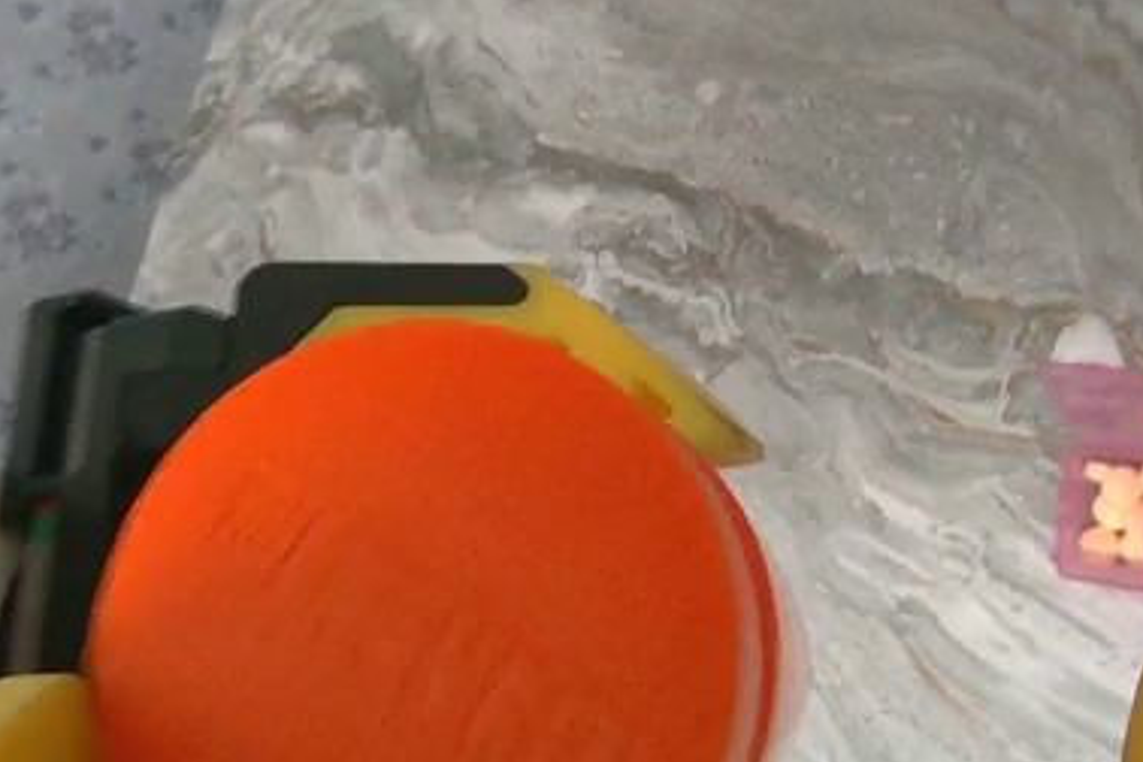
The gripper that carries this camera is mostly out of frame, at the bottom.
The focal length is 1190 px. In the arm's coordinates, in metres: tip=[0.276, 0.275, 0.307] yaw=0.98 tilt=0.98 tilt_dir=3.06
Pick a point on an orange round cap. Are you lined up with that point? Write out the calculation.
Orange round cap: pixel (427, 663)
Where the gripper would land if lowered straight down: (616, 726)
Error right in the picture ≈ -0.002 m
Error up in the picture ≈ 0.003 m
Picture right, in the arm's axes = (cos(yaw), sin(yaw)) = (cos(0.98), sin(0.98)) = (0.557, 0.830)
Picture up, in the arm's axes = (-sin(yaw), cos(yaw)) = (-0.830, 0.557)
Move = error right × picture right + error up × picture up = -0.002 × (0.557, 0.830) + 0.003 × (-0.830, 0.557) = (-0.004, 0.000) m
Target = tip + move = (0.276, 0.275) + (-0.004, 0.000) = (0.272, 0.275) m
Length of the move = √((-0.004)² + 0.000²) = 0.004 m
Lined up (within 0.02 m)? 0.004 < 0.02, so yes
